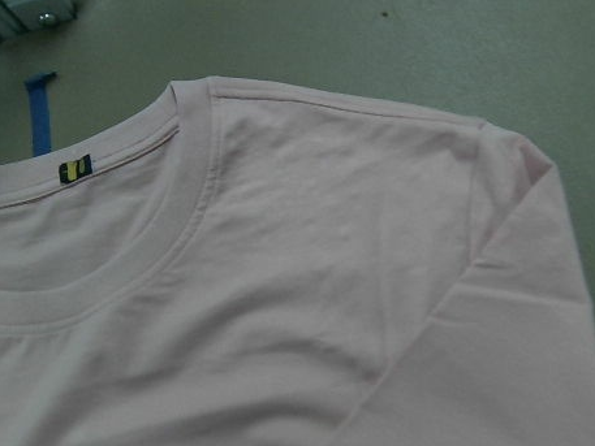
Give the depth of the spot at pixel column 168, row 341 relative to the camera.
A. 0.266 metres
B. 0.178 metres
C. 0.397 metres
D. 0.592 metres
A.

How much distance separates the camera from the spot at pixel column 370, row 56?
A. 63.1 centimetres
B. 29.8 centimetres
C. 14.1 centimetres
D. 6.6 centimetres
B.

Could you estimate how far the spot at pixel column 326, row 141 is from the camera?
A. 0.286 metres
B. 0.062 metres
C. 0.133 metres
A.

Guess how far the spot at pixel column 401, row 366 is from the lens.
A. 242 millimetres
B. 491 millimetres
A.

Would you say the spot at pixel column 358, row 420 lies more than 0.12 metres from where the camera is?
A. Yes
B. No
A.

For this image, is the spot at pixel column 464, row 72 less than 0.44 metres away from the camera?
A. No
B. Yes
B.

